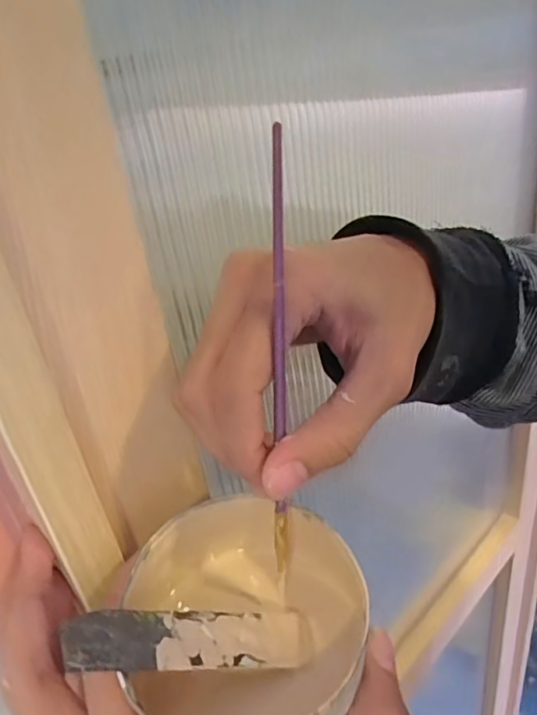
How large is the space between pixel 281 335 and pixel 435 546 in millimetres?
654

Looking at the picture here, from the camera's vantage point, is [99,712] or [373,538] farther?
[373,538]

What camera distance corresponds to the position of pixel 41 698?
0.185m

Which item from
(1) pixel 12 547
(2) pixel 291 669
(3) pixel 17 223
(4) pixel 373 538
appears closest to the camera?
(3) pixel 17 223

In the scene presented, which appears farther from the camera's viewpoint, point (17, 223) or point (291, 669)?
point (291, 669)

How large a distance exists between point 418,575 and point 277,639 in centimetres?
60.7

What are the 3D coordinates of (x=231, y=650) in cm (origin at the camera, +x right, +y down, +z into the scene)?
(-1.3, 10.0, 18.5)

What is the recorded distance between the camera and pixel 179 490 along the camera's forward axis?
24.9cm

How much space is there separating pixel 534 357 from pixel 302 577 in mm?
172

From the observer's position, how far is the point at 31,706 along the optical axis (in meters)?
0.184

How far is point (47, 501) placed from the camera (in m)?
0.192

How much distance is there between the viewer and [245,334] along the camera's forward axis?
0.180 metres

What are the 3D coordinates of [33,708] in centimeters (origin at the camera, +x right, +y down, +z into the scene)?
(-7.9, 11.8, 18.4)

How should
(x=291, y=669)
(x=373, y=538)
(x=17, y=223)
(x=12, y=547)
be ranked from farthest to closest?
(x=373, y=538)
(x=12, y=547)
(x=291, y=669)
(x=17, y=223)

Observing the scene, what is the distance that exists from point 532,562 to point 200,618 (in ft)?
2.462

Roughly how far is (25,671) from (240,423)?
0.113m

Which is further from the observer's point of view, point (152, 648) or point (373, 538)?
point (373, 538)

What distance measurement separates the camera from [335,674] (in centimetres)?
19.0

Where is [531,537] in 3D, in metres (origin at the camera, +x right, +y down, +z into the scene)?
(0.373, 0.255, 0.760)

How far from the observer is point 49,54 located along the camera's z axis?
15.8cm

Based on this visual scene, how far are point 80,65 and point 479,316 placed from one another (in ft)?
0.614

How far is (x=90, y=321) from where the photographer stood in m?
0.195

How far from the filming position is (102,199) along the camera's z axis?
0.185 m
